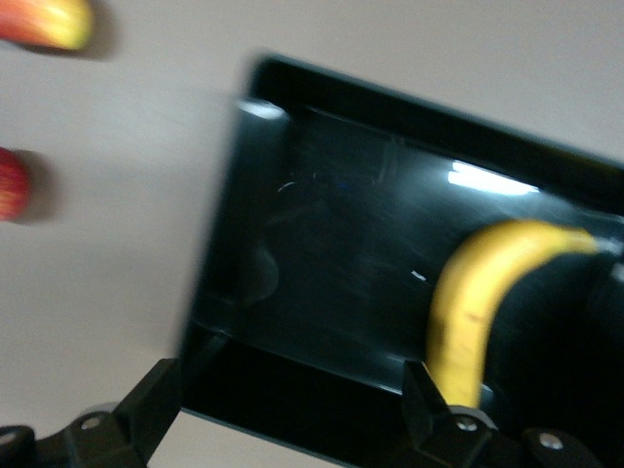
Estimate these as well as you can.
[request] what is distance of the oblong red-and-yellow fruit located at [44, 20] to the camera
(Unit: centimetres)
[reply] ~28.4 cm
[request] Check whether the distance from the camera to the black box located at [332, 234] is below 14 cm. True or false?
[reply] false
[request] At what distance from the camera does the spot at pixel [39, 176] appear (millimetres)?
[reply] ~350 mm
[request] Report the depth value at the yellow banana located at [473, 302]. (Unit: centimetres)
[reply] ~29.1 cm
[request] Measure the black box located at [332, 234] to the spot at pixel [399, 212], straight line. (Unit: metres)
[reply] ~0.060 m
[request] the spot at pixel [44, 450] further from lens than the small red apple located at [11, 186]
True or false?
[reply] false
